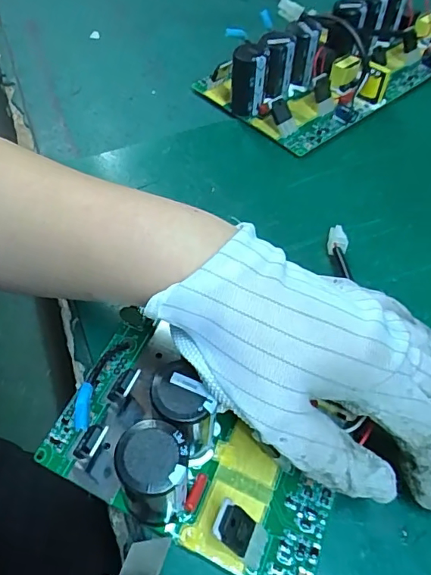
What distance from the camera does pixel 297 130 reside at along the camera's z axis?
0.405m

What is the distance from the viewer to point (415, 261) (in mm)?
333

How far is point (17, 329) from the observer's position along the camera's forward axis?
43.30 inches

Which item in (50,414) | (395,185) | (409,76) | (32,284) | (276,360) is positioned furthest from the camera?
(50,414)

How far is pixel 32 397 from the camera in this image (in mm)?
1012

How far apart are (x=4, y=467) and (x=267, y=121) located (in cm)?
37.6

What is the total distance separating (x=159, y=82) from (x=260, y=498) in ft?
1.250

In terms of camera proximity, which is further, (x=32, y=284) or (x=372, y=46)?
(x=372, y=46)

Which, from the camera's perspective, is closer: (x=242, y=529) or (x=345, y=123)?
(x=242, y=529)

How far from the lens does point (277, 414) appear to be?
19.7cm

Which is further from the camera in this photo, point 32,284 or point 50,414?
point 50,414

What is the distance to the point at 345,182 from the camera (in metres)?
0.373

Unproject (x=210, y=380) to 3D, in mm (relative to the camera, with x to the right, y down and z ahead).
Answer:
(-3, 38, 204)

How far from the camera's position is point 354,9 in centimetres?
42.8

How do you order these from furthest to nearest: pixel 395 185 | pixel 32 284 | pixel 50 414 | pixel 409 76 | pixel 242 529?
1. pixel 50 414
2. pixel 409 76
3. pixel 395 185
4. pixel 32 284
5. pixel 242 529

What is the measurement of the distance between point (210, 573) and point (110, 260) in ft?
0.469

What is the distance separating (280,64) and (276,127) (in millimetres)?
53

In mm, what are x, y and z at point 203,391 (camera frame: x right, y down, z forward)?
(-6, 44, 212)

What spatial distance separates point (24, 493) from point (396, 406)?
33.2 cm

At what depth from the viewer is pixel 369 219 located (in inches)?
13.90

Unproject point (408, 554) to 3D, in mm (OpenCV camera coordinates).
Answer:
(84, 117, 234)

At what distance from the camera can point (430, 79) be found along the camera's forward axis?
0.462m

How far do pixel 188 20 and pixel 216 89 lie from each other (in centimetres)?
16.7
